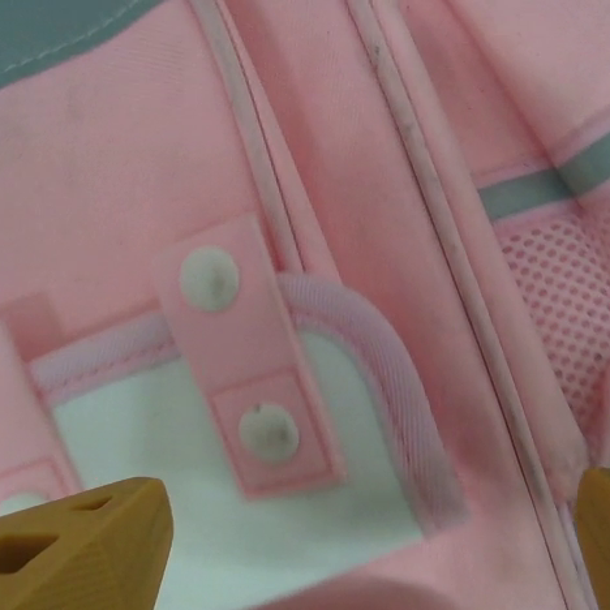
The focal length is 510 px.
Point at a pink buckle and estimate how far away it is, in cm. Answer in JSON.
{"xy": [226, 312], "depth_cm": 10.1}
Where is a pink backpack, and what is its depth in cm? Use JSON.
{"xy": [356, 270], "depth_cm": 11.4}
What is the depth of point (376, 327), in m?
0.101
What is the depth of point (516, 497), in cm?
11.2
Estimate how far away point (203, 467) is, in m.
0.108
